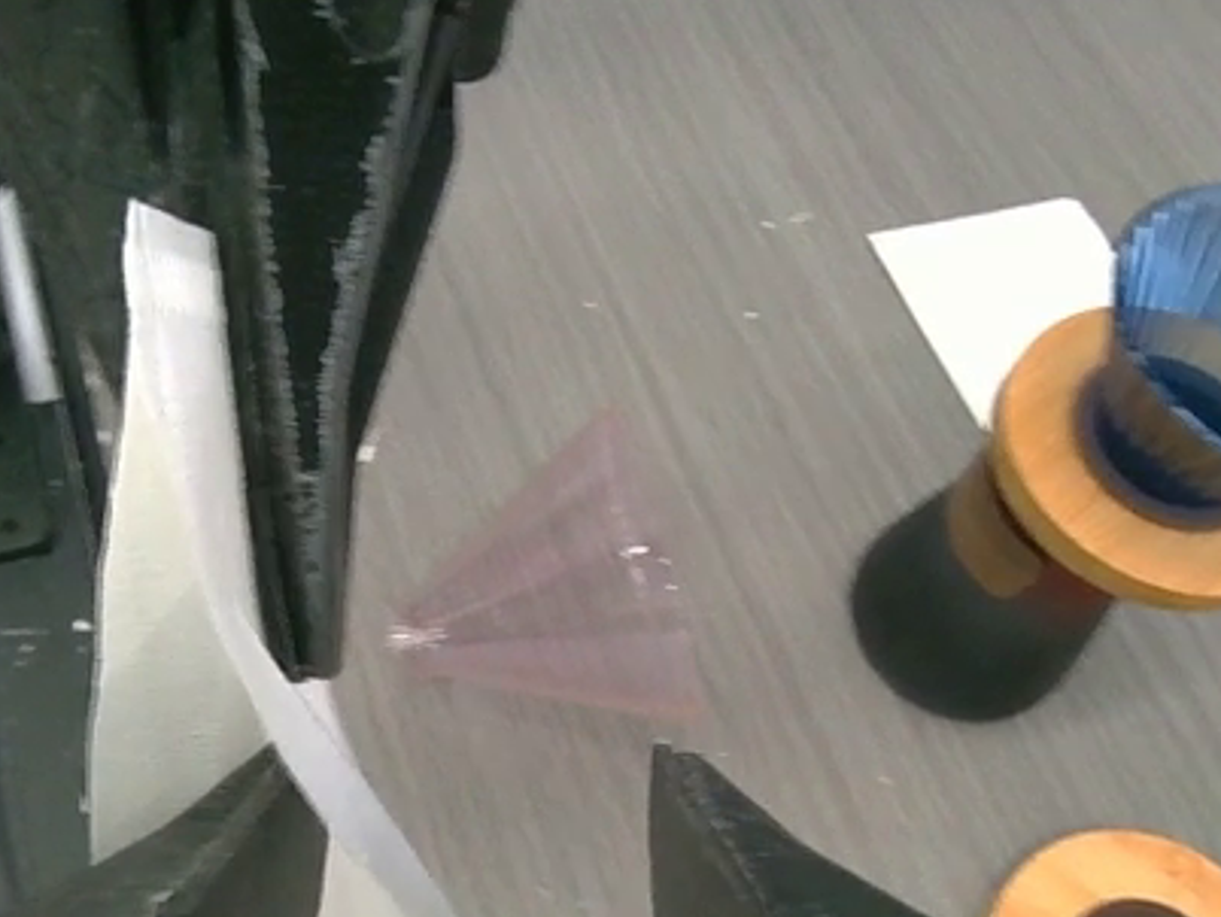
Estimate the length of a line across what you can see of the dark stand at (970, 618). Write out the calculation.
Real size ≈ 8.5 cm
Opposite edges: (876, 540), (1054, 688)
Size in pixels = √((1054 − 876)² + (688 − 540)²) = 231 px
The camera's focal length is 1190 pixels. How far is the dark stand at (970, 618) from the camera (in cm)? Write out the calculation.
Distance from the camera = focal length × real size / size in pixels = 1190 × 8.5 / 231 = 43.8 cm
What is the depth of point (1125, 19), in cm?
64.1
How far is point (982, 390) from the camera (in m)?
0.525
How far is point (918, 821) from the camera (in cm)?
44.0
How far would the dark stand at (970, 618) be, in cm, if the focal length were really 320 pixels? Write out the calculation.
Distance from the camera = focal length × real size / size in pixels = 320 × 8.5 / 231 = 11.8 cm
